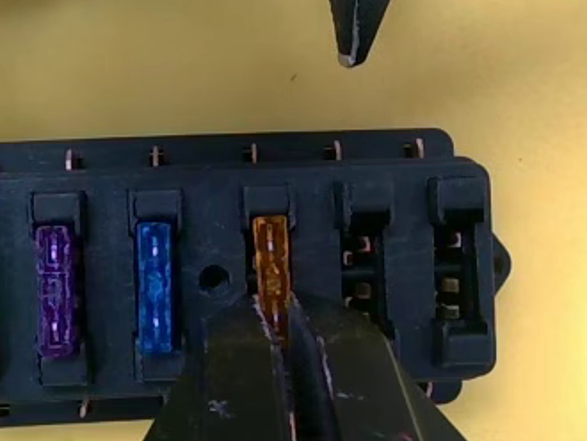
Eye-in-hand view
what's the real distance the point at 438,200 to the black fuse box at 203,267 3.9 cm
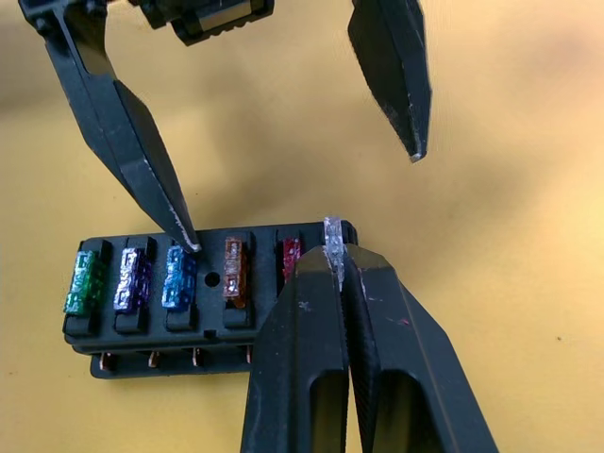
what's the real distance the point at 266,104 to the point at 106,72 7.8 cm
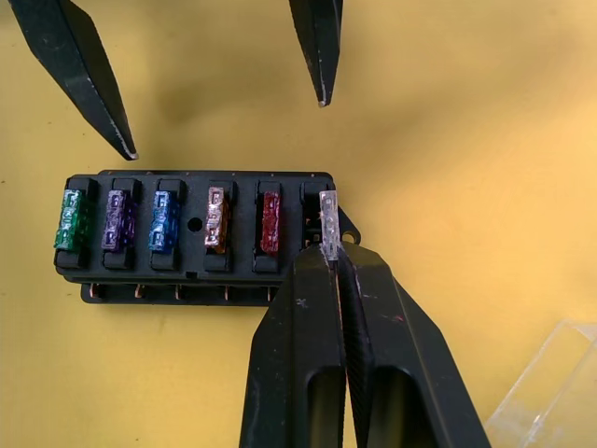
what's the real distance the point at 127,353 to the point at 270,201 7.9 cm
